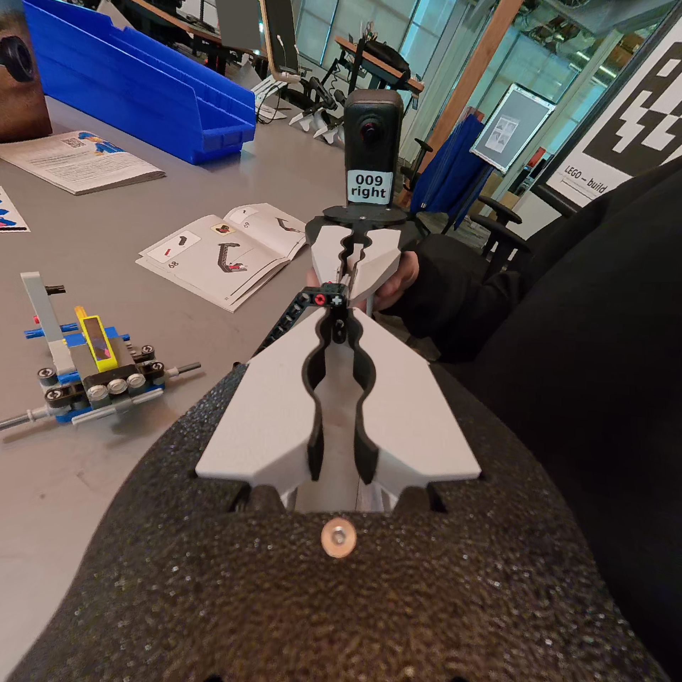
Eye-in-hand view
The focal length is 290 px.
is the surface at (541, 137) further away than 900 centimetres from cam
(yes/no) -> No.
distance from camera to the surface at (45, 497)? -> ~14.1 centimetres.
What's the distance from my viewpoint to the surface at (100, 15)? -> ~50.0 centimetres.
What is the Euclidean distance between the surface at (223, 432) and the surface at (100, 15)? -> ~82.8 centimetres.
